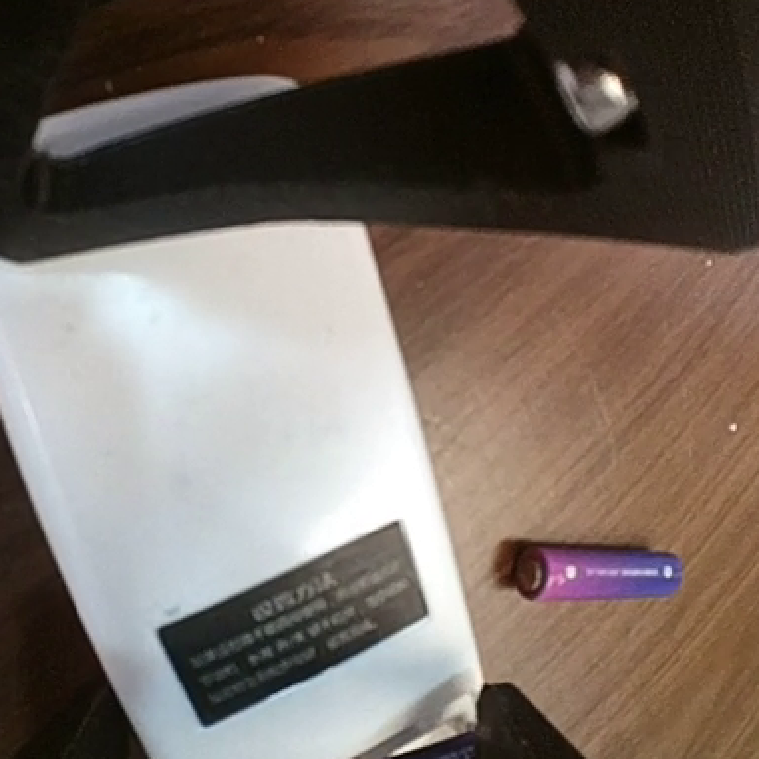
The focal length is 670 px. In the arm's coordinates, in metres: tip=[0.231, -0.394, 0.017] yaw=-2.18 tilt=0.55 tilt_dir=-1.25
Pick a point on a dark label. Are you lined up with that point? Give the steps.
Dark label: pixel (304, 620)
Where the gripper would land: (299, 717)
Error right in the picture ≈ -0.002 m
Error up in the picture ≈ 0.019 m
Picture right, in the arm's axes = (cos(yaw), sin(yaw)) = (cos(-2.18), sin(-2.18)) = (-0.572, -0.820)
Picture up, in the arm's axes = (-sin(yaw), cos(yaw)) = (0.820, -0.572)
Move = error right × picture right + error up × picture up = -0.002 × (-0.572, -0.820) + 0.019 × (0.820, -0.572) = (0.017, -0.009) m
New position = tip + move = (0.231, -0.394) + (0.017, -0.009) = (0.248, -0.403) m
Length of the move = √(0.017² + (-0.009)²) = 0.019 m
Lined up (within 0.02 m)? 0.019 < 0.02, so yes
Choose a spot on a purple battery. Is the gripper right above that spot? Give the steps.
Purple battery: pixel (551, 571)
Where the gripper would land: (299, 717)
Error right in the picture ≈ 0.050 m
Error up in the picture ≈ 0.017 m
Picture right, in the arm's axes = (cos(yaw), sin(yaw)) = (cos(-2.18), sin(-2.18)) = (-0.572, -0.820)
Picture up, in the arm's axes = (-sin(yaw), cos(yaw)) = (0.820, -0.572)
Move = error right × picture right + error up × picture up = 0.050 × (-0.572, -0.820) + 0.017 × (0.820, -0.572) = (-0.015, -0.051) m
New position = tip + move = (0.231, -0.394) + (-0.015, -0.051) = (0.216, -0.445) m
Length of the move = √((-0.015)² + (-0.051)²) = 0.053 m
Lined up (within 0.02 m)? 0.053 ≥ 0.02, so no
